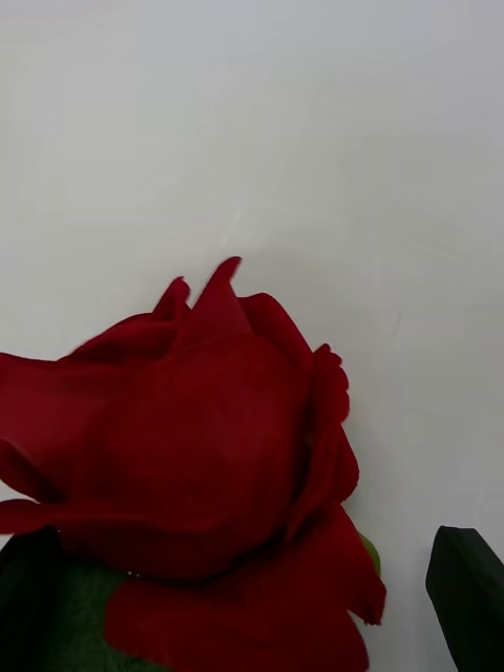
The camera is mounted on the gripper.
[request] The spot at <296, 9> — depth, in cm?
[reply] Approx. 16.1 cm
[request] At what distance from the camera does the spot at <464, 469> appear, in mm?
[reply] Approx. 125 mm
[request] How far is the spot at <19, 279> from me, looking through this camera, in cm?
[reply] Approx. 14.4 cm
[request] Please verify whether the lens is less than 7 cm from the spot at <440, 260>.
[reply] Nope
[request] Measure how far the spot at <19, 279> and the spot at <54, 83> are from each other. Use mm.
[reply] Approx. 81 mm
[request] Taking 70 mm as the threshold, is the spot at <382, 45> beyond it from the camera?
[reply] Yep
